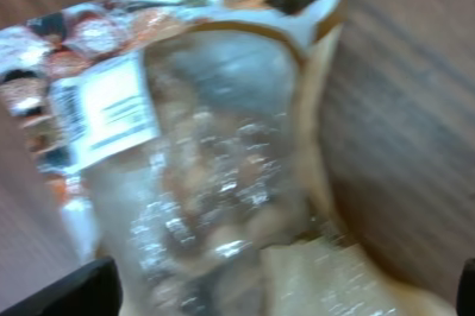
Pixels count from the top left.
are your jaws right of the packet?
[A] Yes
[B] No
A
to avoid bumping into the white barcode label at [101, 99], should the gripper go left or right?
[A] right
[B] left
A
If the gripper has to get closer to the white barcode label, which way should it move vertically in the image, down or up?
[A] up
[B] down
A
